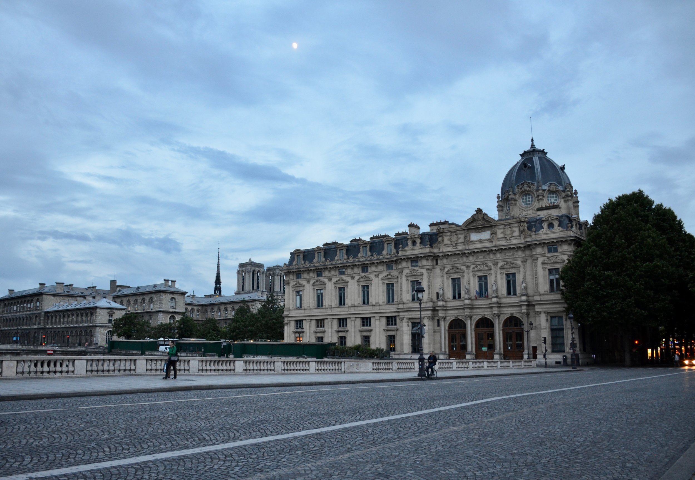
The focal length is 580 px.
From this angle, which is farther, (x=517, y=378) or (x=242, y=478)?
(x=517, y=378)

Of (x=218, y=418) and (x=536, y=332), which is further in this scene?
(x=536, y=332)

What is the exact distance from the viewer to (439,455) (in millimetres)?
8297

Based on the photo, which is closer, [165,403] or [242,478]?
[242,478]

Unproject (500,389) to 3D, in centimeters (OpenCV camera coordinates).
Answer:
(569, 556, 2158)

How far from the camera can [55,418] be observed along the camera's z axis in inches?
464

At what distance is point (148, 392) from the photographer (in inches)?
766

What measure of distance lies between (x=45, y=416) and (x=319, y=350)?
5401 centimetres

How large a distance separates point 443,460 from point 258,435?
337 cm

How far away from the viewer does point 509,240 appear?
65750mm

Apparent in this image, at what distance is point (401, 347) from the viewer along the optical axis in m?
71.3

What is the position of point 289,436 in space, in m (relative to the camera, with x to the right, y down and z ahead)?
(-0.96, 3.29, 9.70)

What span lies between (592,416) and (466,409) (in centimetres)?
284

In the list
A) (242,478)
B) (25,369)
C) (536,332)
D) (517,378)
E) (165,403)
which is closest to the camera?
(242,478)

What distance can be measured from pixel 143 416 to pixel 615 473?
9.16 meters

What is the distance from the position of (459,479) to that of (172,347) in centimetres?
1974

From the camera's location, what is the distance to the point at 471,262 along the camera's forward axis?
68.4 m

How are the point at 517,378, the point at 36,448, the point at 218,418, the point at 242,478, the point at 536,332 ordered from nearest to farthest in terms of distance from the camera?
the point at 242,478, the point at 36,448, the point at 218,418, the point at 517,378, the point at 536,332

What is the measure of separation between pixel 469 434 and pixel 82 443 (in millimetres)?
6311

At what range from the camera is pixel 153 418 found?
12.0 metres

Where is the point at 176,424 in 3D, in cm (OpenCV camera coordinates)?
(-325, 351, 1102)

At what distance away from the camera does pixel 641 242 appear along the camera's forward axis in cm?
5275

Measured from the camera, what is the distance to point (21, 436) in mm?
9367
